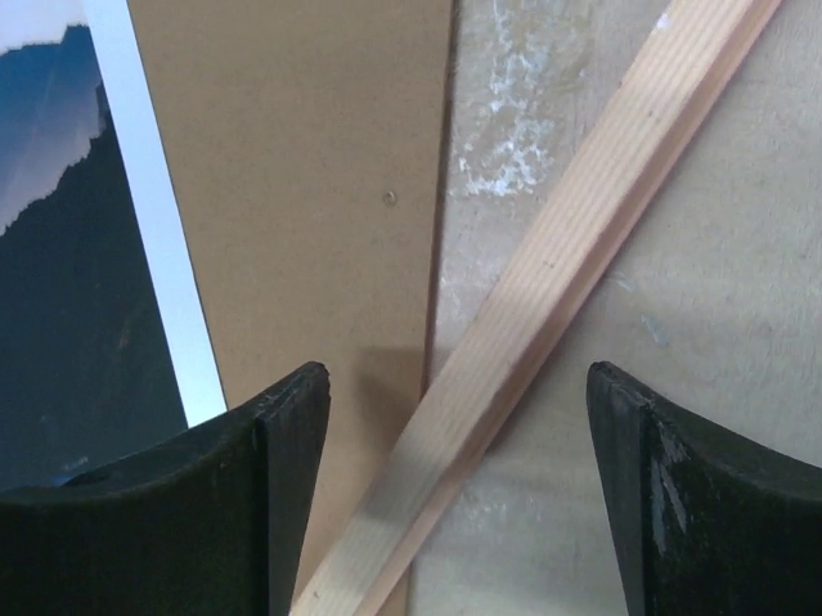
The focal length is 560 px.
Input: Would the gripper still be short of the brown backing board at 296,82 after advancing 10 cm in the direction it points? Yes or no?
Output: No
Input: Where is the brown backing board at 296,82 left-right relative to the gripper fingers, and how far?
Output: Left 4.8 cm
